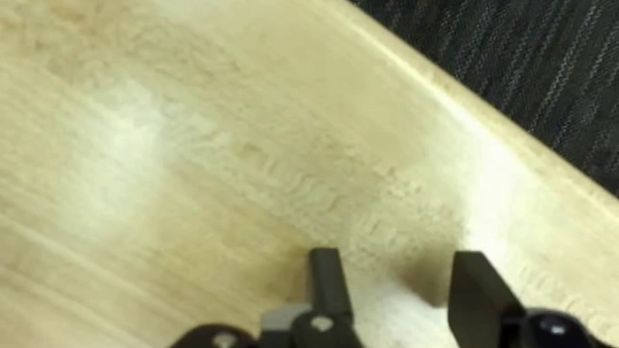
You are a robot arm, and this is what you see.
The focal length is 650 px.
> what is distance of the spot at pixel (251, 178) to the camera
164 mm.
> Which one's nearer, the spot at pixel (463, 100) or the spot at pixel (538, 135)?
The spot at pixel (463, 100).
> Is the spot at pixel (180, 111) less than 300 mm from the camera? Write 1 for yes and 0 for no.
1
> Depth of the spot at pixel (97, 254) from the viewer?
162 mm.
> How far into the scene is the spot at pixel (185, 80), counting from the camera?
158 mm.
> Checking: how far is the spot at pixel (521, 169) from the spot at pixel (463, 100)?
24 mm.
> Estimate the camera's range to the spot at pixel (521, 169).
174 mm.
